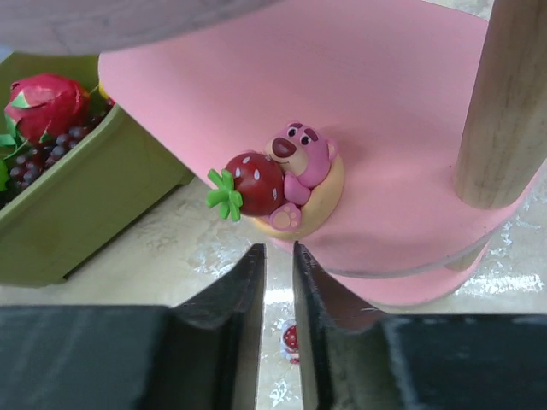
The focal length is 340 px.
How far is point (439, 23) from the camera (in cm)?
20.0
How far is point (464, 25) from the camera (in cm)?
19.3
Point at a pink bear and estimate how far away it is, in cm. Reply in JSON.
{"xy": [304, 154], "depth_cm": 16.1}
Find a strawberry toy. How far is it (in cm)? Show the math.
Location: (249, 184)
Edges: (216, 186), (283, 186)
Apparent span = 283 - 216 = 67 px
Actual span ≈ 3.0 cm
Depth = focal length · actual span / apparent span = 340 · 3.0 / 67 = 15.2 cm
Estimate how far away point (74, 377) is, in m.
0.030
